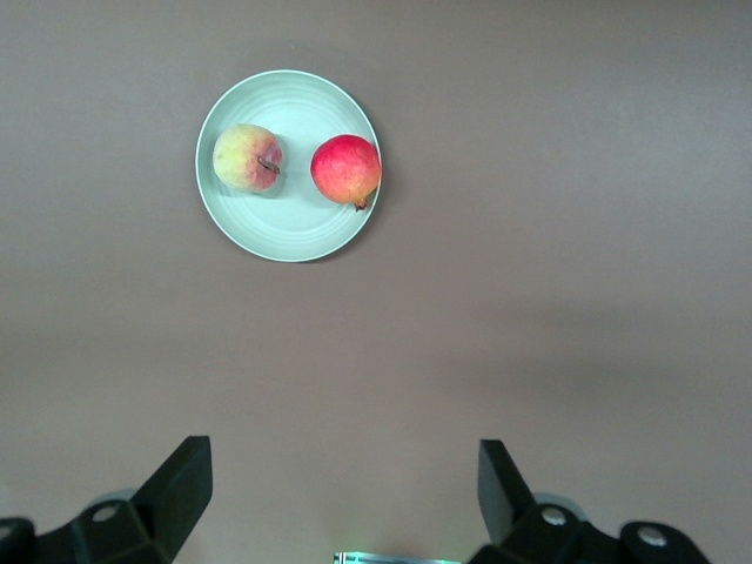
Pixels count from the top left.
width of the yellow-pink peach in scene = 7 cm
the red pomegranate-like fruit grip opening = 8 cm
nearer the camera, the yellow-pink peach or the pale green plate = the yellow-pink peach
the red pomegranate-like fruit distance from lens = 51 cm
